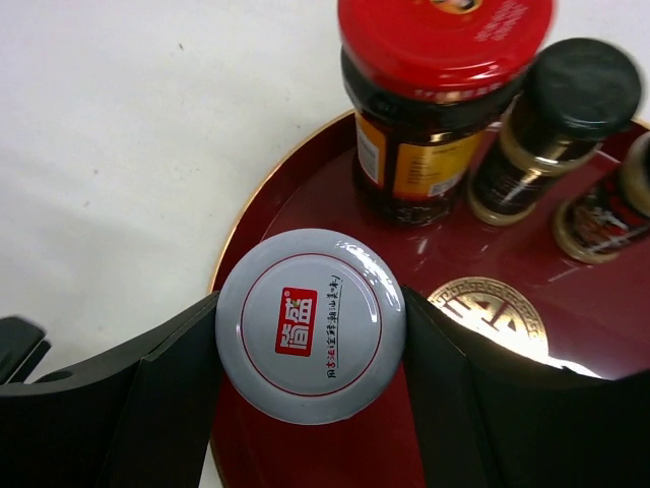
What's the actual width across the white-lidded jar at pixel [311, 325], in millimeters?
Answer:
It's about 59 millimeters across.
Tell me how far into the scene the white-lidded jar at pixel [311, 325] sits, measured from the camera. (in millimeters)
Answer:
About 118 millimeters.
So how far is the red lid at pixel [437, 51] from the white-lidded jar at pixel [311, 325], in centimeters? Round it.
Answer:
9 centimeters
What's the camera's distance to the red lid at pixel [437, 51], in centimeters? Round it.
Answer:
Around 11 centimeters.
